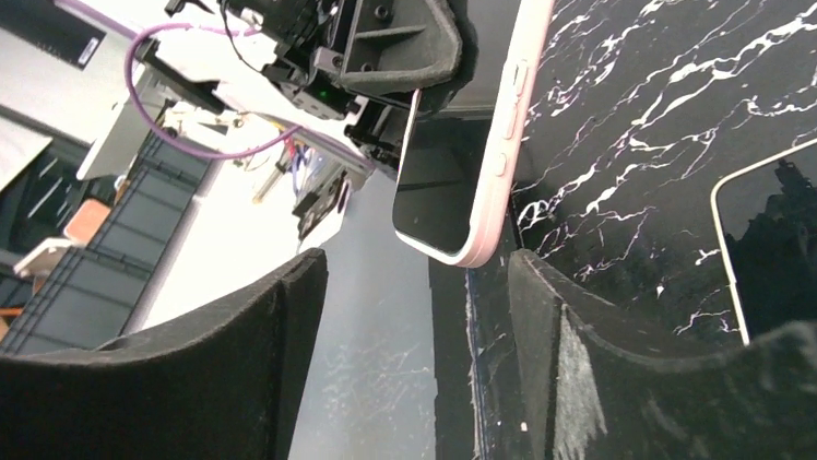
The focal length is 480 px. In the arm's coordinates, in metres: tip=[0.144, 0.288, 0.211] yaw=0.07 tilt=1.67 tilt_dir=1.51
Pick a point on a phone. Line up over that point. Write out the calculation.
Phone: at (440, 186)
Where the gripper would land: (726, 427)
Gap right in the image ≈ 0.006 m (measured in the arm's xy plane; from this camera angle, the point appears left of the landing spot)
Gap up in the image ≈ 0.036 m
Image right, in the arm's axes = (cos(yaw), sin(yaw)) = (cos(0.07), sin(0.07)) = (0.998, 0.070)
Image up, in the arm's axes = (-sin(yaw), cos(yaw)) = (-0.070, 0.998)
Move = gap right × image right + gap up × image up = 0.006 × (0.998, 0.070) + 0.036 × (-0.070, 0.998) = (0.003, 0.036) m
Target = tip + move = (0.144, 0.288) + (0.003, 0.036) = (0.147, 0.324) m
Length of the move = √(0.003² + 0.036²) = 0.036 m
Lined up before moving (within 0.02 m)? 0.036 ≥ 0.02, so no
